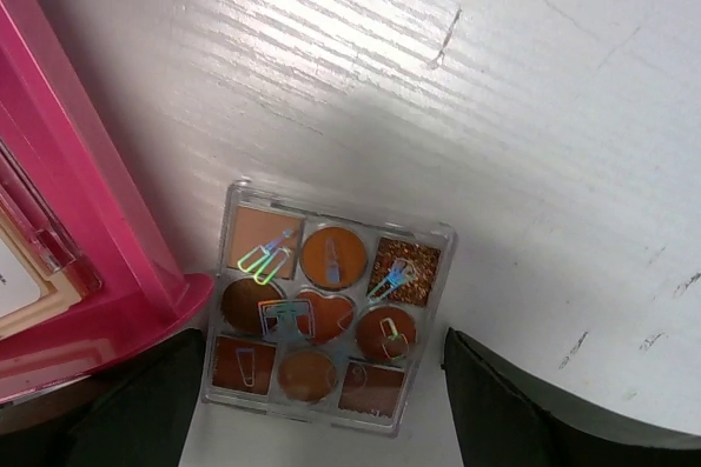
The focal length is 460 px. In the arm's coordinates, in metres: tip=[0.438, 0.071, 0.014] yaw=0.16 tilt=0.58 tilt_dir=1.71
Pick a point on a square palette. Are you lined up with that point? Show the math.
Square palette: pixel (331, 288)
Spot straight below the gripper: (323, 340)
Offset right in the image ≈ 0.002 m
Offset up in the image ≈ 0.018 m
Image right, in the arm's axes = (cos(yaw), sin(yaw)) = (cos(0.16), sin(0.16)) = (0.987, 0.159)
Image up, in the arm's axes = (-sin(yaw), cos(yaw)) = (-0.159, 0.987)
Move = offset right · image right + offset up · image up = 0.002 · (0.987, 0.159) + 0.018 · (-0.159, 0.987) = (-0.001, 0.018) m
Target = tip + move = (0.438, 0.071) + (-0.001, 0.018) = (0.437, 0.089) m
Length of the move = √((-0.001)² + 0.018²) = 0.018 m
Lined up (within 0.02 m)? 0.018 < 0.02, so yes
